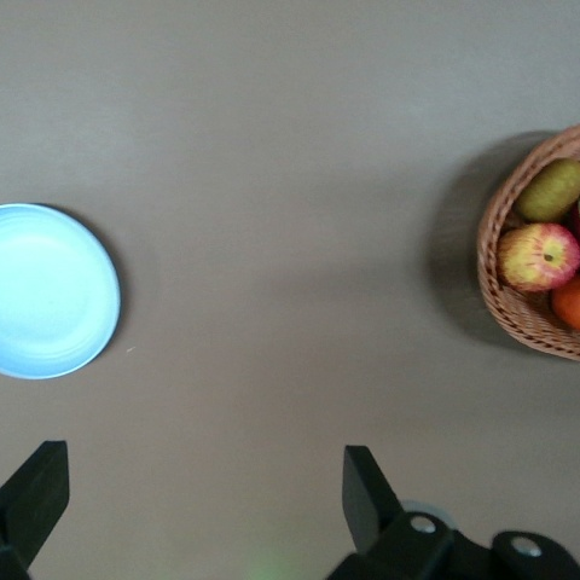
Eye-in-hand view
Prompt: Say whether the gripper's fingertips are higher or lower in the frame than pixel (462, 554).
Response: Higher

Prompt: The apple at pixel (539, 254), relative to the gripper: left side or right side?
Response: Right

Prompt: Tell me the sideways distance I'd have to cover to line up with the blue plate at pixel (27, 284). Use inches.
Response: Left: 8.9 inches

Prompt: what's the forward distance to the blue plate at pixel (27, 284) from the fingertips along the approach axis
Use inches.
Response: About 14.4 inches

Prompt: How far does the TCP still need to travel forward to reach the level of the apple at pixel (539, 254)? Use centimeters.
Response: About 29.7 centimeters

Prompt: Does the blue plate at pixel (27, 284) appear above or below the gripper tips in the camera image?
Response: Above

